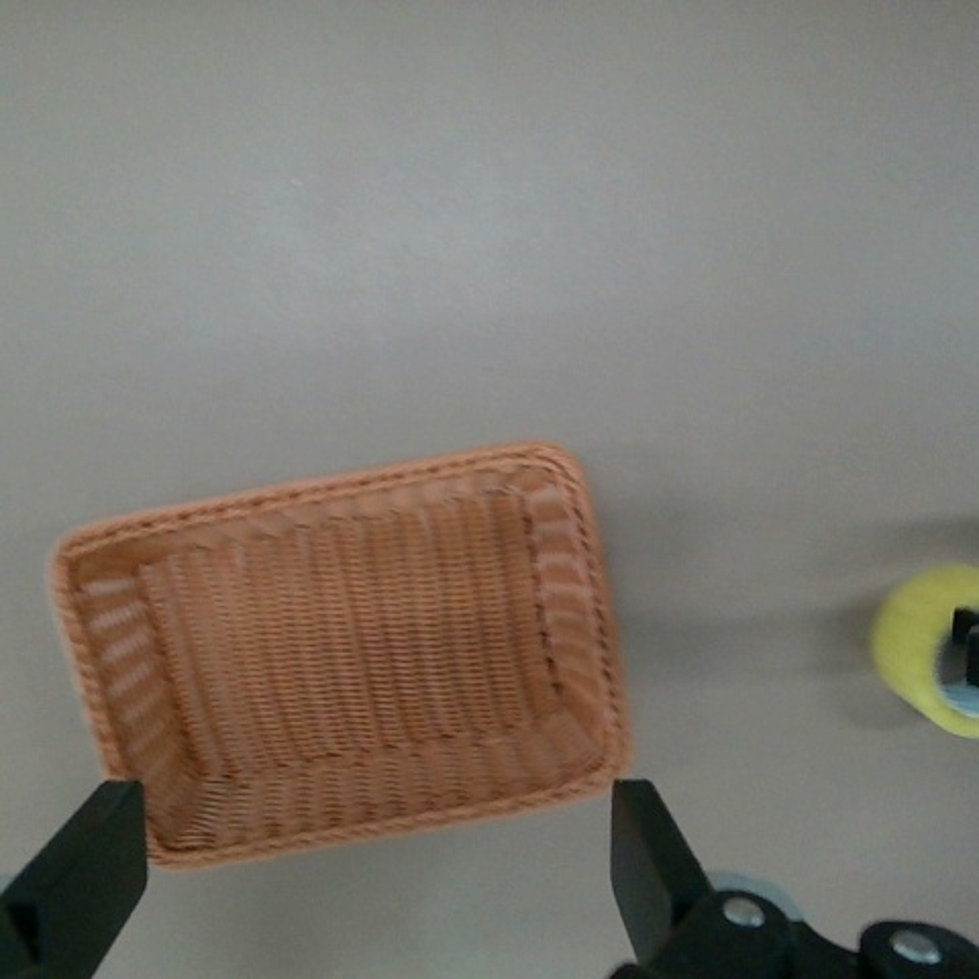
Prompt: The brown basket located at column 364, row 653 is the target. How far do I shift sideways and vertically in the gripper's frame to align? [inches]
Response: Shift 1.5 inches to the left and 3.2 inches down.

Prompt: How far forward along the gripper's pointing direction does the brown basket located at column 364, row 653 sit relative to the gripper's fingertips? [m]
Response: I'd say 0.391 meters.

